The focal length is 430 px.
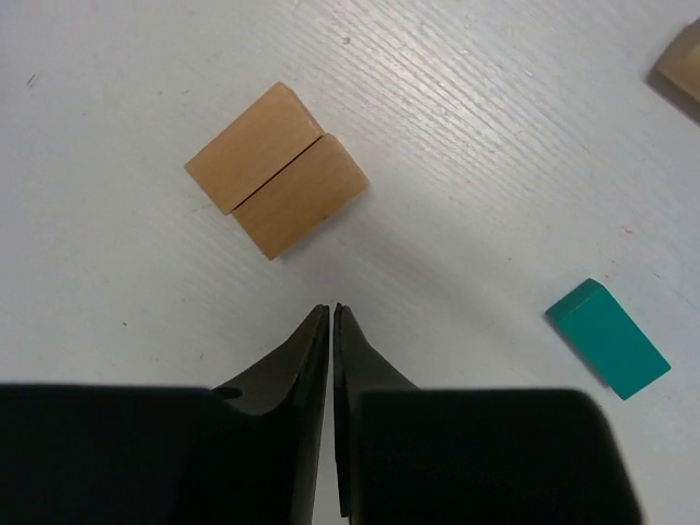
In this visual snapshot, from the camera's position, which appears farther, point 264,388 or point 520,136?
point 520,136

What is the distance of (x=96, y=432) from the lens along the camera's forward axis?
0.032 metres

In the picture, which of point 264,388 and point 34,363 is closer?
point 264,388

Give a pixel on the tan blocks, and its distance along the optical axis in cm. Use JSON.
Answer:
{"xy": [277, 170], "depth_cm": 16.2}

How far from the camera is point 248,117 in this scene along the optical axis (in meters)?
0.158

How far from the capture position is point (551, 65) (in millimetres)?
168

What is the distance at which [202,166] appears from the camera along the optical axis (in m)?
0.164

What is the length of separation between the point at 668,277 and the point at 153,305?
0.236 metres

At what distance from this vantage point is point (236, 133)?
0.160m

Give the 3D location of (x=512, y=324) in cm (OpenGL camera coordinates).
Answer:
(7.4, -2.5, -19.6)

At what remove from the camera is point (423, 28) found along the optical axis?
0.169m

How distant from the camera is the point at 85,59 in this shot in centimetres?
18.1

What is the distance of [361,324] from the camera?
0.660ft

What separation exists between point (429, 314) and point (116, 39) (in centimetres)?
18.0

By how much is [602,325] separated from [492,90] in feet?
0.355

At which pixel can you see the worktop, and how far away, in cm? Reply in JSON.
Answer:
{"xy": [492, 131], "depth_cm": 17.6}

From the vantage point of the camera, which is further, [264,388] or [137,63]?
[137,63]

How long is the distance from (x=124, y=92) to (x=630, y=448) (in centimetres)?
28.7

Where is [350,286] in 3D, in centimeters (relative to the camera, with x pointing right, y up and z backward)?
(0.0, -0.8, -19.7)
